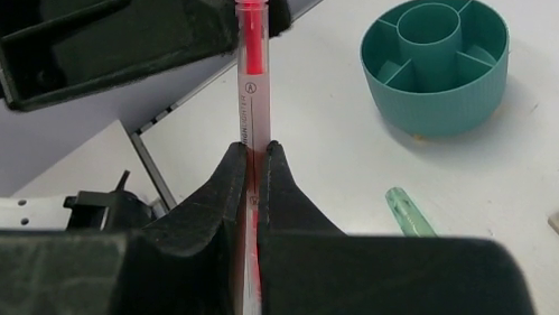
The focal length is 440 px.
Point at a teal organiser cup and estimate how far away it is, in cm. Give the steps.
Position in the image: (435, 52)
Opposite edges: (363, 66), (506, 66)
Size in pixels = 506 − 363 = 143 px
Real size ≈ 14.6 cm
Depth = focal length × real size / size in pixels = 440 × 14.6 / 143 = 44.9 cm
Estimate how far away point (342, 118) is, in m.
0.559
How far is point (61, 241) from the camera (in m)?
0.034
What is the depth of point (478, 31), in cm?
48.5
